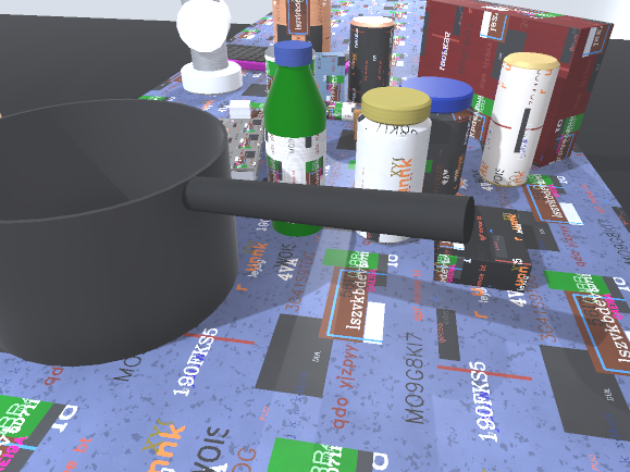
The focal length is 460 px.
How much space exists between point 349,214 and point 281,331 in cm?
14.1

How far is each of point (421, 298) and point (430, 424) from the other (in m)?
0.111

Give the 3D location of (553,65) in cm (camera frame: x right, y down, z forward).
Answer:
(22.8, -16.3, 43.8)

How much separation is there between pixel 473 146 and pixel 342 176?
198 mm

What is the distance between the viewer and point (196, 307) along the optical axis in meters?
0.332

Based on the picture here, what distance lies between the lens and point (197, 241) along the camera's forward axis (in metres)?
0.309

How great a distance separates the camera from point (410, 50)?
3.421 feet

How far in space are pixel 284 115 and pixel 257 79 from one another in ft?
1.720

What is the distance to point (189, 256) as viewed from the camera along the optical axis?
1.008 ft

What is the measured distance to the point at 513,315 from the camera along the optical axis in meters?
0.347

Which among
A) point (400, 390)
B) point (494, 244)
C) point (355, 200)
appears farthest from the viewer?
point (494, 244)

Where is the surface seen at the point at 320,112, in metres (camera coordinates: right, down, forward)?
(0.004, -0.101, 0.378)

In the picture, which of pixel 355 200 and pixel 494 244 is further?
pixel 494 244

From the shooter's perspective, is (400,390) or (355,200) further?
(400,390)

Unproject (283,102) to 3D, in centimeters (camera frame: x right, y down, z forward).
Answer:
(-2.5, -10.6, 36.8)

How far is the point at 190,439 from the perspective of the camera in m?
0.267

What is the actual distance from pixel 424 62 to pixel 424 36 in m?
0.035

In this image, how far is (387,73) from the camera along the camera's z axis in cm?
71.2

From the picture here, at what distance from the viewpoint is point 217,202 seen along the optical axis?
0.269 meters

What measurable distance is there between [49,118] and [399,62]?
2.422ft

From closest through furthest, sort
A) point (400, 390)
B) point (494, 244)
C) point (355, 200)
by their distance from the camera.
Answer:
point (355, 200)
point (400, 390)
point (494, 244)

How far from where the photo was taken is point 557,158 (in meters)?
0.562
